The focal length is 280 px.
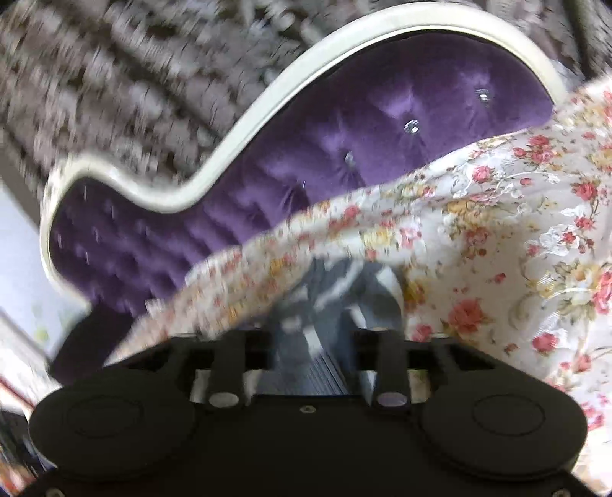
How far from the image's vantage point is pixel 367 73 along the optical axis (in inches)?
11.22

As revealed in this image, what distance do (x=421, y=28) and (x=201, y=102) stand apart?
1.175 feet

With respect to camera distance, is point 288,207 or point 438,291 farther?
point 288,207

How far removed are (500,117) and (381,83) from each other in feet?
0.485

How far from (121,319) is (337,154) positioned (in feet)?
2.525

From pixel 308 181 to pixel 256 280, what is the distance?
15.8cm

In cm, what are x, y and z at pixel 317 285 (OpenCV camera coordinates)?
(0.8, 3.4, 28.1)

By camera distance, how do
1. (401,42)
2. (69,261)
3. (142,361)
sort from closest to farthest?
(142,361), (401,42), (69,261)

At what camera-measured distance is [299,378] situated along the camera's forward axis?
20.6 centimetres

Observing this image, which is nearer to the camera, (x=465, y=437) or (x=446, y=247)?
(x=465, y=437)

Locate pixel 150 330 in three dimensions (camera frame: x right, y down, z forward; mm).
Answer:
(-373, 187, 576)

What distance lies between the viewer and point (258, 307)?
34.0cm

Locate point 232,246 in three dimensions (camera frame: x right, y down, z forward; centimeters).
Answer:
(-15.5, -0.9, 56.3)

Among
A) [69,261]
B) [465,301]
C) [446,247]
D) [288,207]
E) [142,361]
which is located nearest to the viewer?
[142,361]

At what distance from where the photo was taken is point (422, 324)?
0.185 m

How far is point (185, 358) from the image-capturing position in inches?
2.92

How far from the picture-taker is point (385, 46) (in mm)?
262

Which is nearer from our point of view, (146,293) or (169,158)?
(169,158)

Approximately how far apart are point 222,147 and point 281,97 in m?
0.156

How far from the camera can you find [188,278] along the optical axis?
644 millimetres

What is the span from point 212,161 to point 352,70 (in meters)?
0.305

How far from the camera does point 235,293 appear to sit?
16.30 inches

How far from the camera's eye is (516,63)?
0.211 meters
